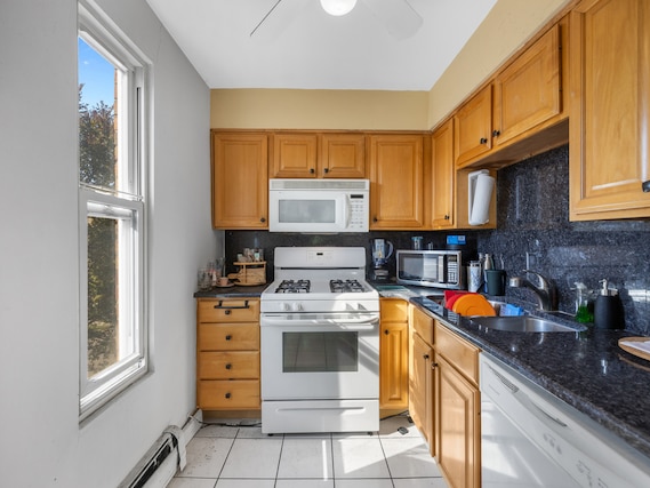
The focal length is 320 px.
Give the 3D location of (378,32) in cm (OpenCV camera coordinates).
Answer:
(31, -122, 188)

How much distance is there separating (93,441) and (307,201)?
1.83 metres

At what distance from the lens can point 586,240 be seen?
1.49 metres

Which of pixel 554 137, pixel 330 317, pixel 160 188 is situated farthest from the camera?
pixel 330 317

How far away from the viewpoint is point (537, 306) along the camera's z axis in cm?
168

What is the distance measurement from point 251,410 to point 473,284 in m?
1.82

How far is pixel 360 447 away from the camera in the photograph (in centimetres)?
204

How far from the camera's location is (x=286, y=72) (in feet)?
7.63

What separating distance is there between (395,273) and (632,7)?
6.99 feet

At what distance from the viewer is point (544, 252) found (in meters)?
1.75

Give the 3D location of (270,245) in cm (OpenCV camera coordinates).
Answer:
(-48, 1, 282)

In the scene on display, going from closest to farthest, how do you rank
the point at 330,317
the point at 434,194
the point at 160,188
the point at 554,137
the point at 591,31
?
1. the point at 591,31
2. the point at 554,137
3. the point at 160,188
4. the point at 330,317
5. the point at 434,194

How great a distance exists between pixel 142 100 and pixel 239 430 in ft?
6.99

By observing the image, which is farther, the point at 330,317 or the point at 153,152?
the point at 330,317

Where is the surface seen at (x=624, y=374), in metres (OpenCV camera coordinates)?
(0.82, 0.36, 0.89)

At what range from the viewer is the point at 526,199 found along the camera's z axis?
6.24ft

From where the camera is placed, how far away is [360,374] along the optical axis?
2.17 meters

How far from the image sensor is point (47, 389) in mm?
1032

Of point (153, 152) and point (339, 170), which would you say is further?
point (339, 170)

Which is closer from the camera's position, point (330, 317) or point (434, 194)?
point (330, 317)

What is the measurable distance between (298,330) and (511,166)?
172 cm

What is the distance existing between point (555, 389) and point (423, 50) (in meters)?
1.99

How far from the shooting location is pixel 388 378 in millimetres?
2233
